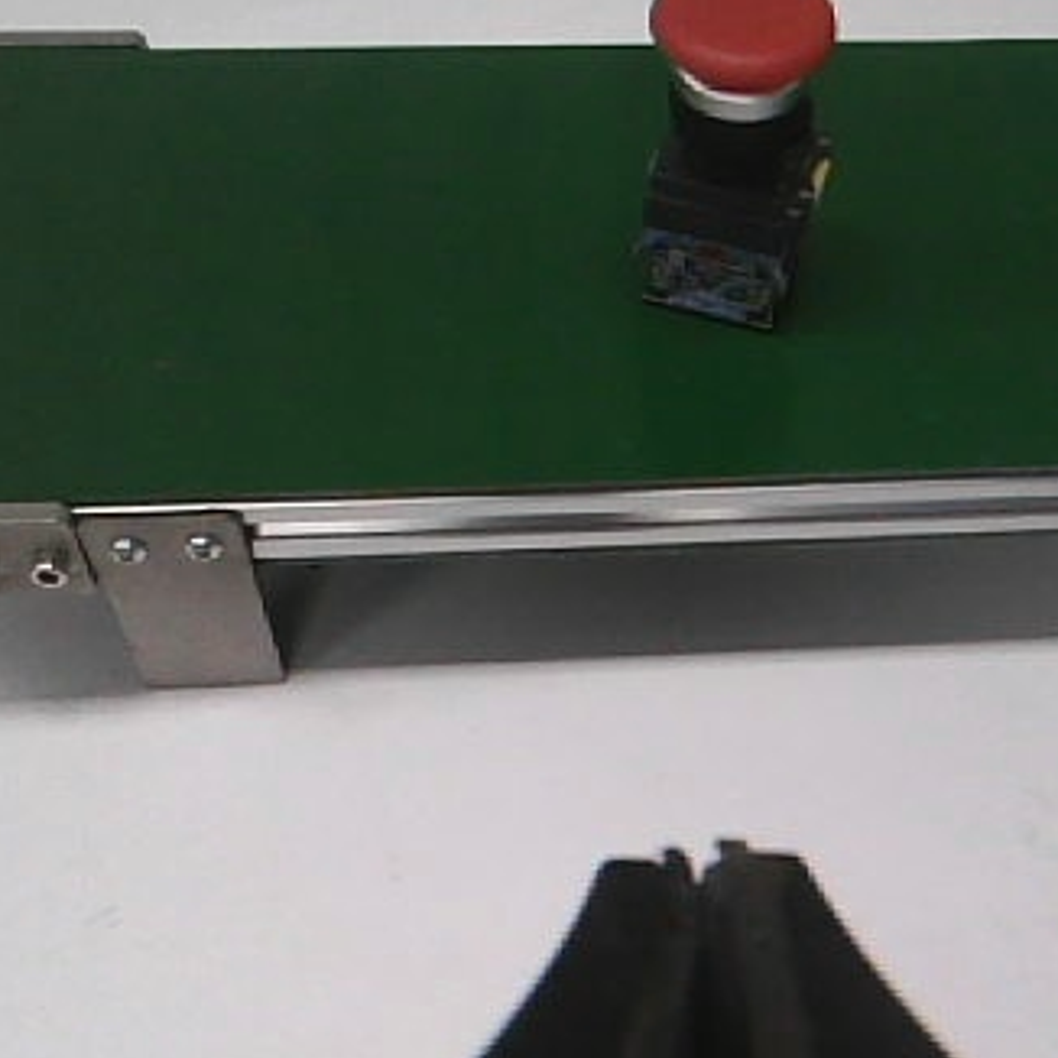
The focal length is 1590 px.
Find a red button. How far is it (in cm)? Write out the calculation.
Position in the image: (741, 21)
Edge pixels: (650, 24), (835, 24)
Span in the image = 835 − 650 = 185 px
True span ≈ 3.7 cm
Depth = focal length × true span ÷ span in the image = 1590 × 3.7 ÷ 185 = 31.8 cm
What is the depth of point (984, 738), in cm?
39.6
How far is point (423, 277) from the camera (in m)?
0.378
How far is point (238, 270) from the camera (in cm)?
37.7
